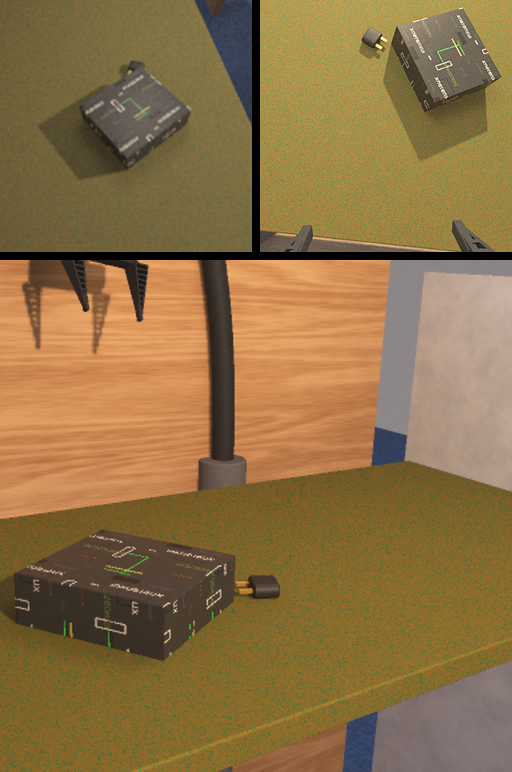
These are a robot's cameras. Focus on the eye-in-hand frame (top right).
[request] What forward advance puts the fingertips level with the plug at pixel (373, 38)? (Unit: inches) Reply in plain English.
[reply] The fingertips would come level with the plug at pixel (373, 38) after a forward move of 15.8 in.
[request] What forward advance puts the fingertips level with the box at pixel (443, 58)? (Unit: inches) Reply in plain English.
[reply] The fingertips would come level with the box at pixel (443, 58) after a forward move of 14.0 in.
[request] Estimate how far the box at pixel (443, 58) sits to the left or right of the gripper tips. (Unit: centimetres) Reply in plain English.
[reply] Taken left-right from the claw, the box at pixel (443, 58) is located 13.2 cm right.
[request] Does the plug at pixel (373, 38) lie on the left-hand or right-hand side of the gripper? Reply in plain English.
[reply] Compared with the jaws, the plug at pixel (373, 38) is off to the left.
